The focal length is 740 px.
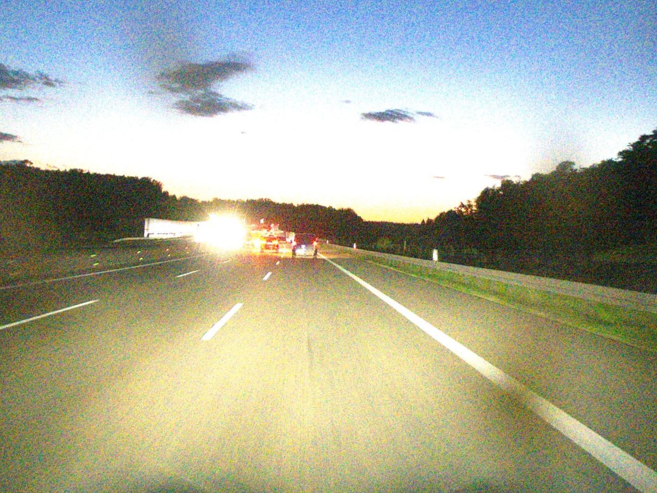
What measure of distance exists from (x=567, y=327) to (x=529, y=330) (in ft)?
3.62

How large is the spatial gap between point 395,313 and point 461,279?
13.8 metres

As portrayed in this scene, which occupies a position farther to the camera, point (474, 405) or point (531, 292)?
point (531, 292)

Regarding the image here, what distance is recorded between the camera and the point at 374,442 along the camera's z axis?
228 inches

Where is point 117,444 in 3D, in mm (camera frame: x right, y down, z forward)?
(-1591, 1424, 5609)

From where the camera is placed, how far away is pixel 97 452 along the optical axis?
5377mm

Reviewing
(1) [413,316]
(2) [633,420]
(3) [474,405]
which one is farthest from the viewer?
(1) [413,316]

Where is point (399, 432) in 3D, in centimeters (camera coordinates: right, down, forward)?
(58, 145, 608)

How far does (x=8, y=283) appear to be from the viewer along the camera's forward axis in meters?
23.5

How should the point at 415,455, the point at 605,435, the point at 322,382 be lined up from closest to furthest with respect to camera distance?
the point at 415,455 < the point at 605,435 < the point at 322,382

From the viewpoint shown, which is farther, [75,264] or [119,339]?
[75,264]

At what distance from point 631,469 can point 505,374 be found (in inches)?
145

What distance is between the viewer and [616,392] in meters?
7.96

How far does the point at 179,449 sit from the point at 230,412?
1172mm

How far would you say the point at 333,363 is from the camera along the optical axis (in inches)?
371

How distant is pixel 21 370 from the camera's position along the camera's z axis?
8.67m

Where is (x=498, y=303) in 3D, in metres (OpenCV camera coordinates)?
(4.50, 1.44, 19.70)

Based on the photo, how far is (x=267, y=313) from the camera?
1584 cm

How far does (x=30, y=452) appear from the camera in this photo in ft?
17.6

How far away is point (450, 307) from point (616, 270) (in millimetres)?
16334

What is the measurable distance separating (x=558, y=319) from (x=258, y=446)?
11.5 meters

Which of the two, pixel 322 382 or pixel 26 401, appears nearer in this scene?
pixel 26 401

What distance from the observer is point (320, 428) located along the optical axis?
6191 mm
